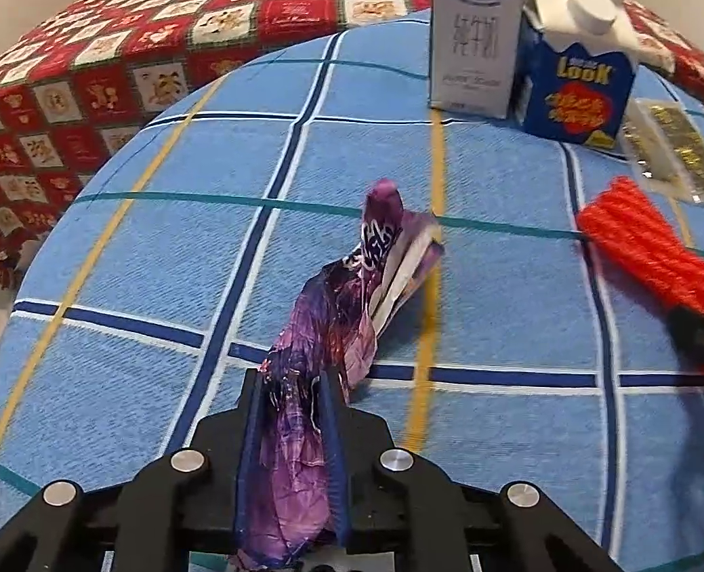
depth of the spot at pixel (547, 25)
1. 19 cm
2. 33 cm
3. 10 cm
1

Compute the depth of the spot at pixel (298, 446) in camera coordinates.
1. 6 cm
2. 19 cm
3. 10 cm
3

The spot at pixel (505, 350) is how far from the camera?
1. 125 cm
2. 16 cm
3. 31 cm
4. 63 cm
2

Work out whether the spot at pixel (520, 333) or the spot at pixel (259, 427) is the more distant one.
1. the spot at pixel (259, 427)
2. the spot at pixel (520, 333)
2

